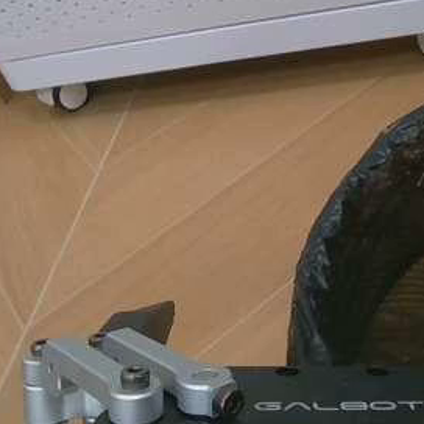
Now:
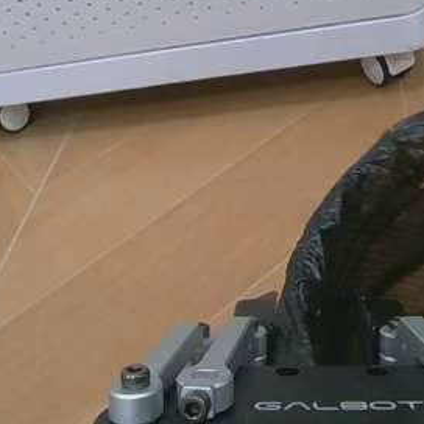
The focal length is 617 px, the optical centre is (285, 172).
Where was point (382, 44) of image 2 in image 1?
out of view
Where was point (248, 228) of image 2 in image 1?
[307, 205]
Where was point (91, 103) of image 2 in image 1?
[147, 81]
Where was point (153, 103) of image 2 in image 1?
[208, 81]
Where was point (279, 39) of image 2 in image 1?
[336, 16]
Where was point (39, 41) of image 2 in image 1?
[98, 20]
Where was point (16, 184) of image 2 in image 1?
[78, 161]
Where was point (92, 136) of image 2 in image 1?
[150, 114]
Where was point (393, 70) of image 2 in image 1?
out of view
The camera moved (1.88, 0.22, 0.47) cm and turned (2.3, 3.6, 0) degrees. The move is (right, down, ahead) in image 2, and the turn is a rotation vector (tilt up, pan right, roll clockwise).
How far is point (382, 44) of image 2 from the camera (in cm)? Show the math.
In image 1: out of view, so can't triangulate
Estimated depth ≈ 65.3 cm
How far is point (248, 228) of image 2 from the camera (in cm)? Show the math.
In image 1: (307, 205)
Lens distortion: small
Corrected for the turn = (307, 205) rotated by (-2.3, -3.6, 0) degrees = (268, 230)
Disparity in x = 268 − 248 = 20 px
Pixels from centre = 268 − 285 = -17 px
Depth = (focal length × move right − pixels from centre × move ahead) / disparity = (617 × 1.88 − (-17) × 0.47) / 20 = (1159.96 − (-7.99)) / 20 = 1167.95 / 20 = 58.4 cm
